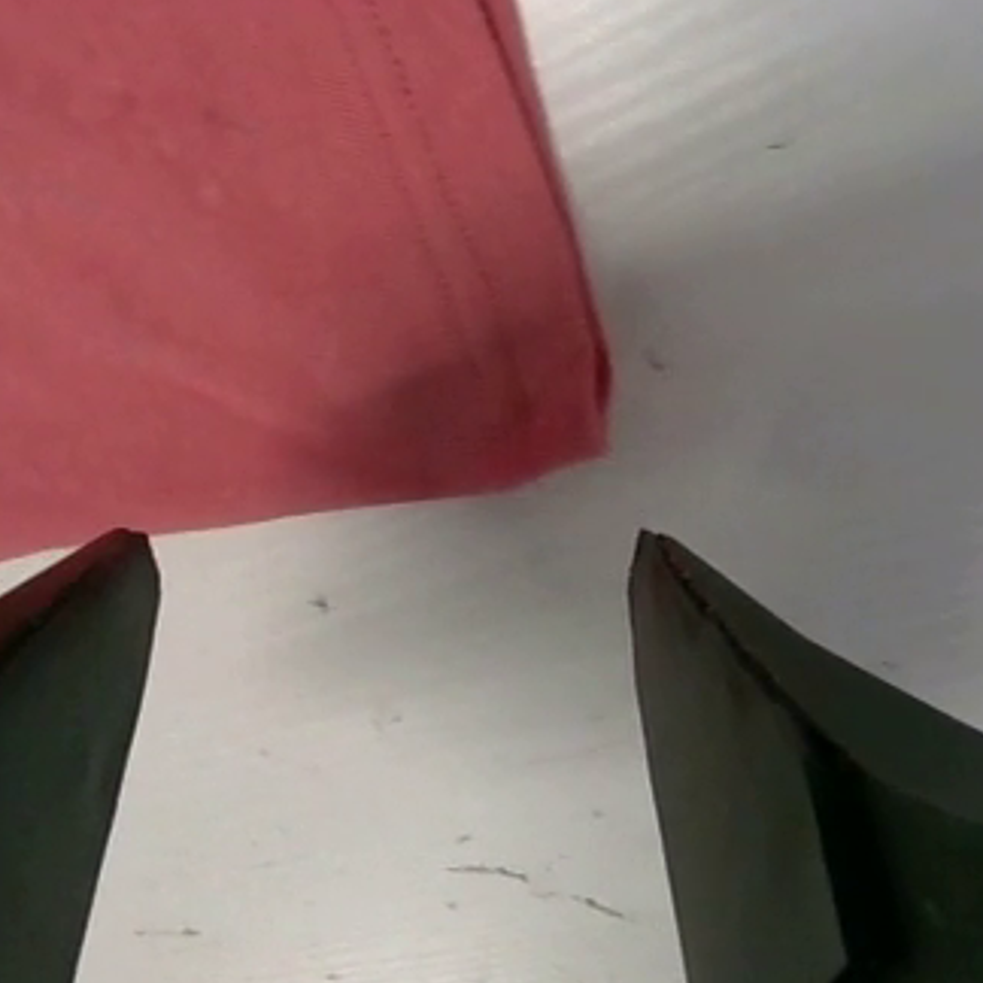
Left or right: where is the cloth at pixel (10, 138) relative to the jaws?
left

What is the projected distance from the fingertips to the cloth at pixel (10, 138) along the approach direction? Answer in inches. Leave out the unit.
2.8

